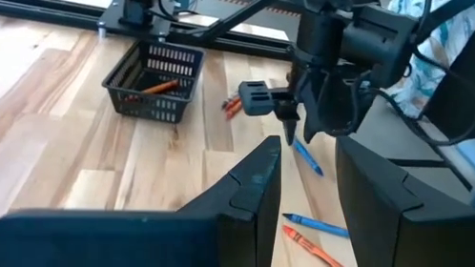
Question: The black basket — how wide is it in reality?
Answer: Around 134 millimetres.

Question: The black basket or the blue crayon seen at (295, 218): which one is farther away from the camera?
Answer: The black basket.

